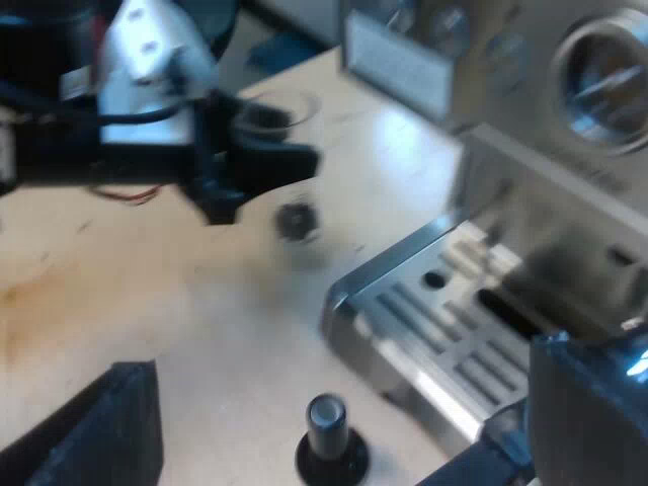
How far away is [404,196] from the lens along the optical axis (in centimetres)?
60.5

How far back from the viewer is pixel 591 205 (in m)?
0.236

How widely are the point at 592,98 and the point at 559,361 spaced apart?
5.82 inches

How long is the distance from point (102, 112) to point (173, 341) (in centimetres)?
20.3

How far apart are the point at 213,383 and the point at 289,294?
0.101 meters

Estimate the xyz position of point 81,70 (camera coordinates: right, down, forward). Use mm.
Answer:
(-147, -108, 365)

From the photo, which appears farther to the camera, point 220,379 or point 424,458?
point 220,379

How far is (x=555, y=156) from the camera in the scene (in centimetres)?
24.1

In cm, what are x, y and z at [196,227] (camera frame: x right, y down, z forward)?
(-13.0, -2.6, 59.3)

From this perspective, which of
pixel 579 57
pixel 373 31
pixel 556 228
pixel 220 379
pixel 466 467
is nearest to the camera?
pixel 579 57

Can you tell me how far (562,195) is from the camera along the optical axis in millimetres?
245

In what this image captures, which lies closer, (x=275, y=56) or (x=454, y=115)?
(x=454, y=115)

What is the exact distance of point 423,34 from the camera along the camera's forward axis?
267 millimetres

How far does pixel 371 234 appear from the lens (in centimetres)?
57.2

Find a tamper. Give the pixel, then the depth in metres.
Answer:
[329, 446], 0.383 metres

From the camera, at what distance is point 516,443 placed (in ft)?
0.831

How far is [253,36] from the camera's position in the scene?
2311mm

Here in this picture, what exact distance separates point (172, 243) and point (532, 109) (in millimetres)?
413
